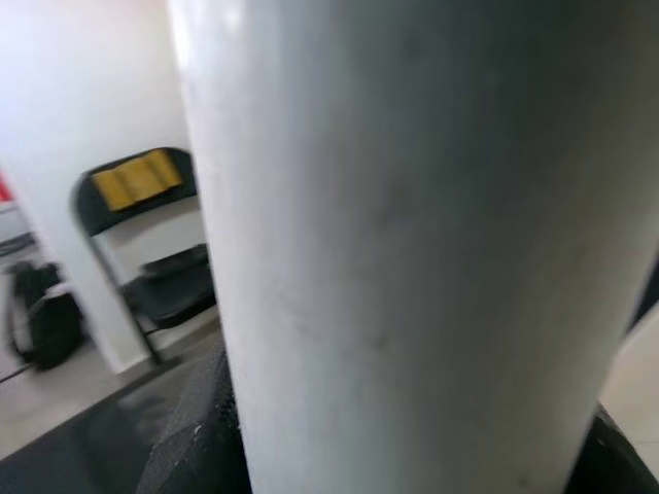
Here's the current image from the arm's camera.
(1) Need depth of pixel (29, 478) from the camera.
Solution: 9.0 inches
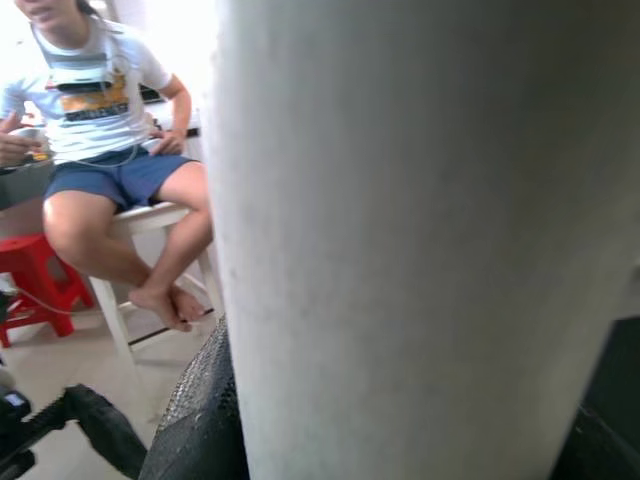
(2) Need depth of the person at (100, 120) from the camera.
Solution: 46.1 inches
